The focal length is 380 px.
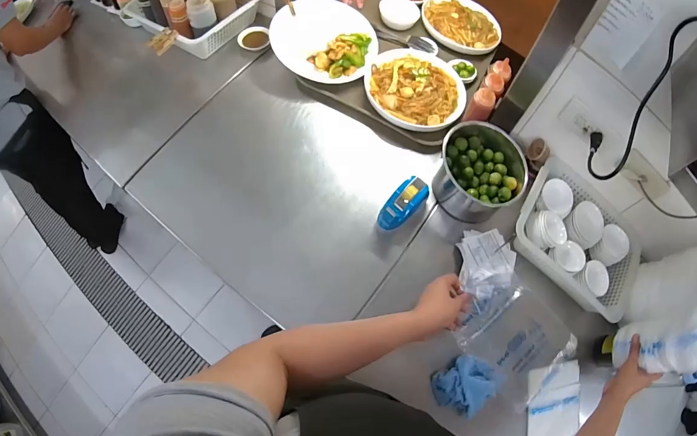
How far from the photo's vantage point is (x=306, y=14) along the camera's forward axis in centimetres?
83.3

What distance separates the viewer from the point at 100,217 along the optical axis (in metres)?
1.37

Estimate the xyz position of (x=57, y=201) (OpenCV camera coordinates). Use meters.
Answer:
(-1.282, -0.088, 1.294)

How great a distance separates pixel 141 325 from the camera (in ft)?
4.65

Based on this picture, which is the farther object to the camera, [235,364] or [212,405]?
[235,364]

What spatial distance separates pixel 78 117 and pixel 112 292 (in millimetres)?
957

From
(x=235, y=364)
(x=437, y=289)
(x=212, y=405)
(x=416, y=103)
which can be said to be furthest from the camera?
(x=416, y=103)

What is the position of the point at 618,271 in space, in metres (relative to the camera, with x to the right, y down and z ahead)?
(0.621, 0.110, 0.684)

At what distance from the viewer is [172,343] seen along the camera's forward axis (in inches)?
55.50

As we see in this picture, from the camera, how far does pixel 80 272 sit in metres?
1.45

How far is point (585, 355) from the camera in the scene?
2.167 ft

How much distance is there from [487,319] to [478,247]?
14.3cm

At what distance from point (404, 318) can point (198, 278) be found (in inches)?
45.59

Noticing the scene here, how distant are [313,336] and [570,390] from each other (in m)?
0.58

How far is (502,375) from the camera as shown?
0.56 metres

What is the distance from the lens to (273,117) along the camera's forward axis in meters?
0.81

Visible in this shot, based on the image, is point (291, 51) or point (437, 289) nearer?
point (437, 289)

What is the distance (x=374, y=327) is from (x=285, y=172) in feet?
1.38

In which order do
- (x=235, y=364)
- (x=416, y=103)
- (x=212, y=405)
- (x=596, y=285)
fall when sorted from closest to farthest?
(x=212, y=405) → (x=235, y=364) → (x=596, y=285) → (x=416, y=103)

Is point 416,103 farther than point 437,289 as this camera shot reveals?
Yes

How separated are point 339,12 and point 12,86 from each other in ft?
2.97

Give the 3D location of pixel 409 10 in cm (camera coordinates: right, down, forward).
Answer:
(18.0, -56.0, 89.6)

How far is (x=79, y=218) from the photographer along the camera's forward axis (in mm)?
1374
